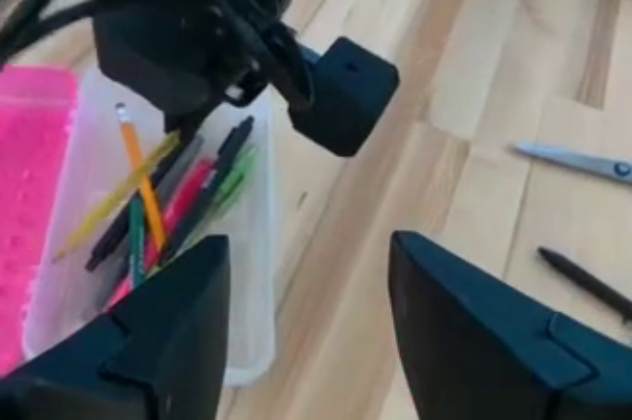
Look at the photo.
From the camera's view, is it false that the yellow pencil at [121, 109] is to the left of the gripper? no
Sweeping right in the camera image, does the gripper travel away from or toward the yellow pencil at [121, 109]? away from
